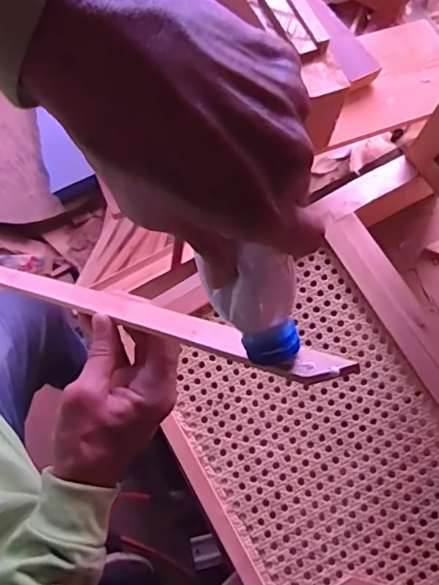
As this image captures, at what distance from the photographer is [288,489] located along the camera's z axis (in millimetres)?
560

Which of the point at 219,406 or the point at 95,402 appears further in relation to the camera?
the point at 219,406

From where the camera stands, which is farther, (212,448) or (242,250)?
(212,448)

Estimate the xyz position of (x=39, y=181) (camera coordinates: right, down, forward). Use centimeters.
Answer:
(-46.3, -28.8, 142.1)

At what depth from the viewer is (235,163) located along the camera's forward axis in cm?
20.5

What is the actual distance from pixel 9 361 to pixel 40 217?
762 mm

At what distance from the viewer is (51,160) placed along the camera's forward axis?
1429 millimetres

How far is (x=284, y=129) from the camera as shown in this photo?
8.34 inches

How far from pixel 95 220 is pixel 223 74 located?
1.287 metres

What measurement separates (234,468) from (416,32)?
621 mm

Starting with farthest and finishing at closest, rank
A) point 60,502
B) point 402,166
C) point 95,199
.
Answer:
1. point 95,199
2. point 402,166
3. point 60,502

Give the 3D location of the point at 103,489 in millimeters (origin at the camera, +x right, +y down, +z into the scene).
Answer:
(-81, 138, 382)

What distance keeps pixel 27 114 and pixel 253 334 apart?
1416 millimetres

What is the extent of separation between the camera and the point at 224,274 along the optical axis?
0.921 feet

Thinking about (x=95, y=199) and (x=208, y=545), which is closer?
(x=208, y=545)

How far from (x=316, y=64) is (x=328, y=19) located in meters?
0.189

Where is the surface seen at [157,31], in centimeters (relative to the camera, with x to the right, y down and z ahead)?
(-2.0, -8.8, 18.4)

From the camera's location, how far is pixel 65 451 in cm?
37.5

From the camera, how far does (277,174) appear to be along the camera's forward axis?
8.34 inches

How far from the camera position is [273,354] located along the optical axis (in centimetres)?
29.6

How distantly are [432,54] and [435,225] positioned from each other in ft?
0.754

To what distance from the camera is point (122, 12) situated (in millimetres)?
178

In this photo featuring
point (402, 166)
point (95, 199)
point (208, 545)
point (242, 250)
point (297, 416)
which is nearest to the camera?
point (242, 250)
